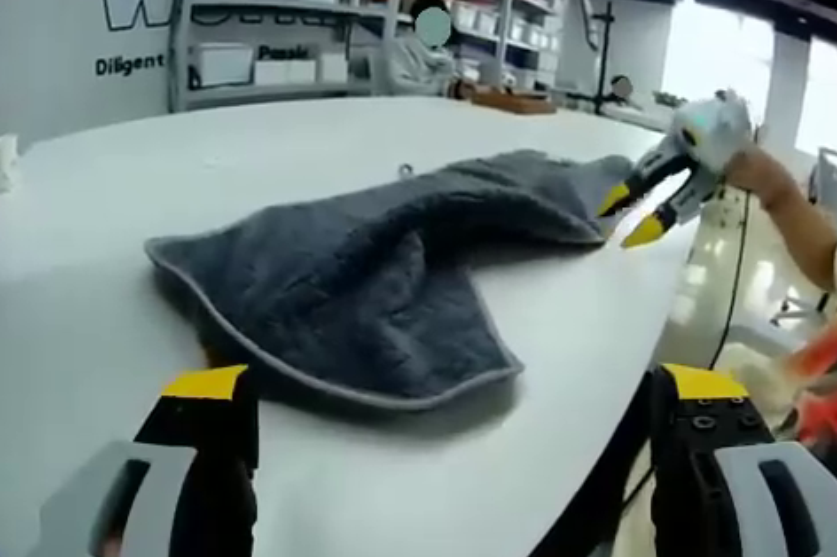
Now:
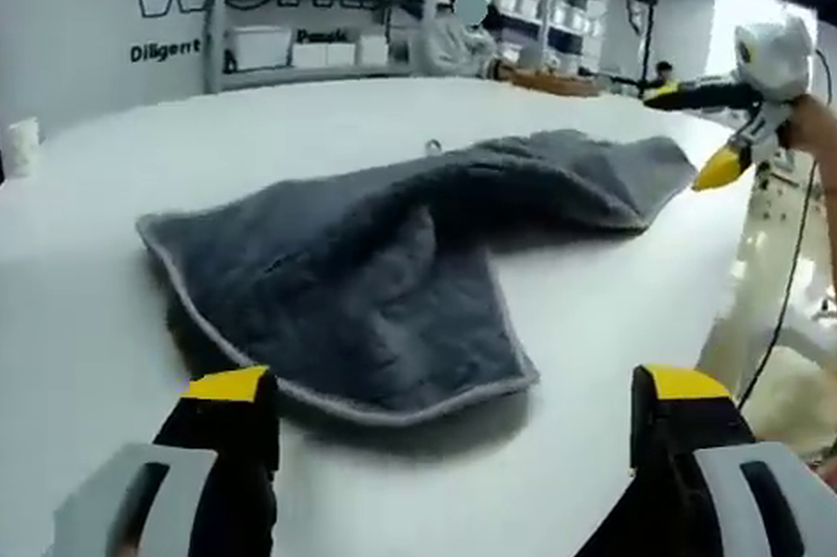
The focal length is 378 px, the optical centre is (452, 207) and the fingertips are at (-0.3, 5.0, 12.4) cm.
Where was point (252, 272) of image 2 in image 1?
[269, 291]
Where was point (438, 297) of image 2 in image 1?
[430, 306]
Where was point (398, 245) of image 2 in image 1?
[396, 264]
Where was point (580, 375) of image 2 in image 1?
[558, 366]
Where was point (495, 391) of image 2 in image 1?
[491, 378]
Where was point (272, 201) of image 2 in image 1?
[270, 224]
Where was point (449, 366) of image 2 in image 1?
[449, 362]
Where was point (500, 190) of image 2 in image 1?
[477, 215]
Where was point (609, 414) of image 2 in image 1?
[583, 396]
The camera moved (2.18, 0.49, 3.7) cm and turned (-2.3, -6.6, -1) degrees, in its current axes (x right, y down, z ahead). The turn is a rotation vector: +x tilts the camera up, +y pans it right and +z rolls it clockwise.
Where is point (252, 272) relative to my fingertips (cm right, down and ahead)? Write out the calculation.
Match in image 1: (269, 291)
Lens distortion: large, but it mostly cancels out here
Without the rotation = (269, 291) rotated by (2.3, 6.6, 1) degrees = (320, 269)
Shift in x = 320 - 252 = 68 px
Pixels from centre = 320 - 452 = -132 px
Depth = (focal length * move right - pixels from centre * move ahead) / shift = (378 * 2.18 - (-132) * 3.7) / 68 = (824.04 - (-488.4)) / 68 = 1312.44 / 68 = 19.3 cm
Right of the camera: about -11.5 cm
Down from the camera: about 3.7 cm
Offset = (right, down, depth) - fingertips = (-11.5, 3.7, 19.3) - (-0.3, 5.0, 12.4) = (-11.2, -1.3, 6.9) cm
Is that point where the fingertips would close? no
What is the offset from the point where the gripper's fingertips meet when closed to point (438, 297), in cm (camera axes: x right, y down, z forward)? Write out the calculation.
Match in image 1: (430, 306)
Lens distortion: small
Without the rotation = (430, 306) rotated by (2.3, 6.6, 1) degrees = (472, 290)
Shift in x = 472 - 438 = 34 px
Pixels from centre = 472 - 452 = 20 px
Depth = (focal length * move right - pixels from centre * move ahead) / shift = (378 * 2.18 - 20 * 3.7) / 34 = (824.04 - 74) / 34 = 750.04 / 34 = 22.1 cm
Right of the camera = (x - centre x) * depth / focal length = (438 - 452) * 22.1 / 378 = -0.8 cm
Down from the camera = (y - centre y) * depth / focal length = (297 - 207) * 22.1 / 378 = 5.3 cm
Offset = (right, down, depth) - fingertips = (-0.8, 5.3, 22.1) - (-0.3, 5.0, 12.4) = (-0.5, 0.3, 9.7) cm
Is that point where the fingertips would close? no
